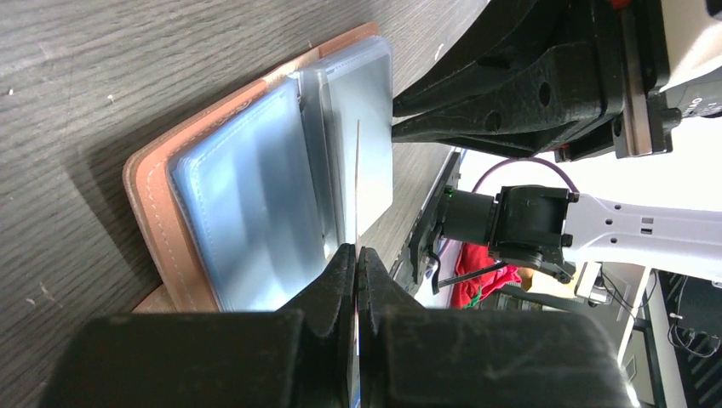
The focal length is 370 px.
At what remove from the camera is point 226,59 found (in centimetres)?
11.1

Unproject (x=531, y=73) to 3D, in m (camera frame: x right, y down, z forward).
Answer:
(0.055, -0.043, 0.118)

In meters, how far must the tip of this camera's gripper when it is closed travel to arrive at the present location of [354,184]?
0.037

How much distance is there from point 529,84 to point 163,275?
12.5 cm

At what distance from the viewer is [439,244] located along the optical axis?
497 mm

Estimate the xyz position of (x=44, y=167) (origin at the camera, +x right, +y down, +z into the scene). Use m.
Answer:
(-0.064, -0.008, 0.073)

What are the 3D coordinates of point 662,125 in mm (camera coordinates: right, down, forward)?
(87, -23, 105)

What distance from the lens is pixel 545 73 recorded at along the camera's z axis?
0.110 metres

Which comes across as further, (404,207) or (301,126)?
(404,207)

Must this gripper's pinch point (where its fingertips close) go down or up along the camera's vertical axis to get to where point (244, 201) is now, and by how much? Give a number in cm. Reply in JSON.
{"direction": "up", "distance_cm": 1.9}

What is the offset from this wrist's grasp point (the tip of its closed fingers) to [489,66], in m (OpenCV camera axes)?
(0.057, -0.077, 0.005)

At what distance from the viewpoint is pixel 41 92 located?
71 millimetres

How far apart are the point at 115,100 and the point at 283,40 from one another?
6.8 cm

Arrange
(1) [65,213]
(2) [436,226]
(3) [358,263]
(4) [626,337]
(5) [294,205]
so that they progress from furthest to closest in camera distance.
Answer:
(4) [626,337] > (2) [436,226] > (5) [294,205] > (3) [358,263] > (1) [65,213]

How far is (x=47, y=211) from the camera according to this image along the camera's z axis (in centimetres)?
7.5

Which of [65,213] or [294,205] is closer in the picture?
[65,213]

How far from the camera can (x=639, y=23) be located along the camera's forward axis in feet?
0.336

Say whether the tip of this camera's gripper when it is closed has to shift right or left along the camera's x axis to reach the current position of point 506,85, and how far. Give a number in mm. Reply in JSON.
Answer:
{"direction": "right", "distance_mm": 56}

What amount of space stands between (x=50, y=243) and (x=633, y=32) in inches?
6.18

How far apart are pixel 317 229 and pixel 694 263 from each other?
1.177 feet

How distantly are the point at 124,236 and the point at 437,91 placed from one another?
14.2 centimetres

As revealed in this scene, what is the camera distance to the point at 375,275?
0.340 feet

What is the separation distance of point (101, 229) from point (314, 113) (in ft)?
0.269

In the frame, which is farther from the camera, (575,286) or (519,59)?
(575,286)

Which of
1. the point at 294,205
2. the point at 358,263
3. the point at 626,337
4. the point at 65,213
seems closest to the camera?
the point at 65,213

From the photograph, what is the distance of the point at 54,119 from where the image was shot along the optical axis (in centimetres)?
7.3

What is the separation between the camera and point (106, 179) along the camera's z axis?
8.5cm
